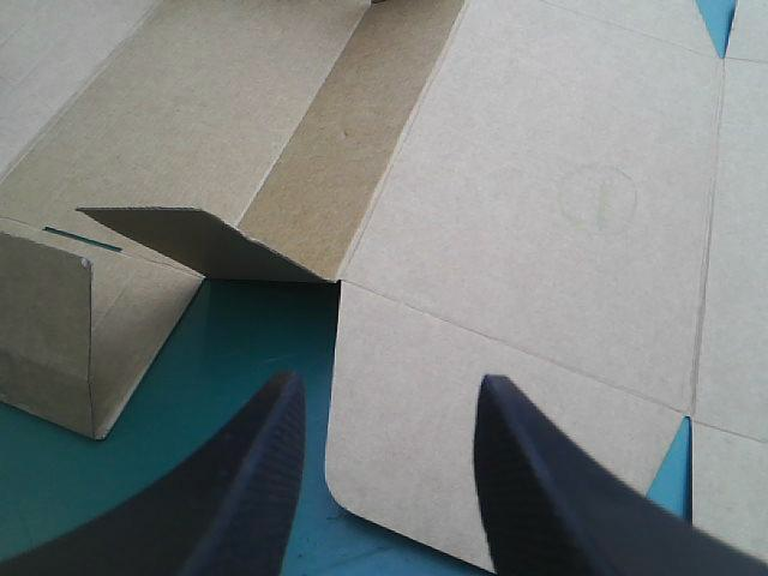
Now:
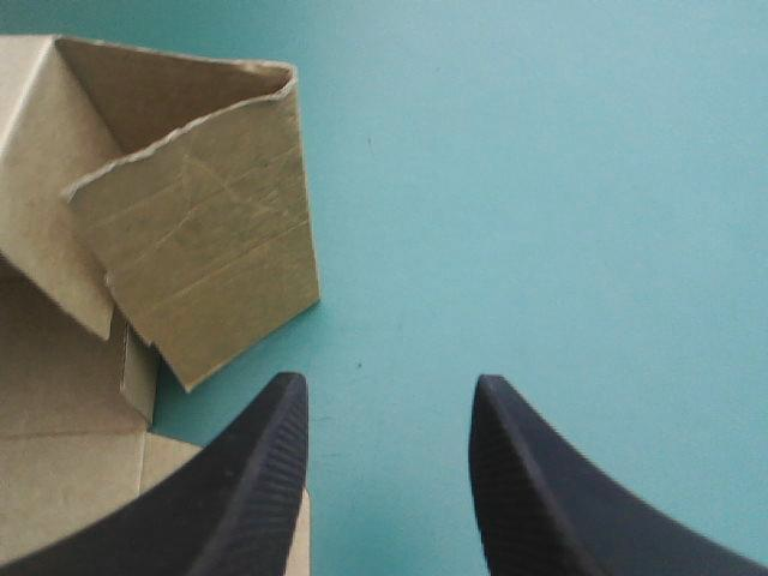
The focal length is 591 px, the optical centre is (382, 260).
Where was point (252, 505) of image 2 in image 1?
on the gripper
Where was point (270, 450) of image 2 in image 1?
on the gripper
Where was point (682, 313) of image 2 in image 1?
out of view
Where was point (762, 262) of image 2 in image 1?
out of view
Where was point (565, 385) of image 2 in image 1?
[749, 225]
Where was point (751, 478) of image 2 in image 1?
out of view
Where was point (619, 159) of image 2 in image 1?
out of view
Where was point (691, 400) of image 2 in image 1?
out of view
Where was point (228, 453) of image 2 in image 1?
on the gripper
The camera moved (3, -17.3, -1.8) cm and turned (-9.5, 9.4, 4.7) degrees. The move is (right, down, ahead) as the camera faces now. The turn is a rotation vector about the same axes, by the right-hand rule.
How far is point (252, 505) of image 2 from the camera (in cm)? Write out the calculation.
Same point in image 1: it moves with the camera, so can't triangulate
Depth by eye ≈ 7.7 cm
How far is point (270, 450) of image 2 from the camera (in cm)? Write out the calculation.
Same point in image 1: it moves with the camera, so can't triangulate
Depth by eye ≈ 8.9 cm
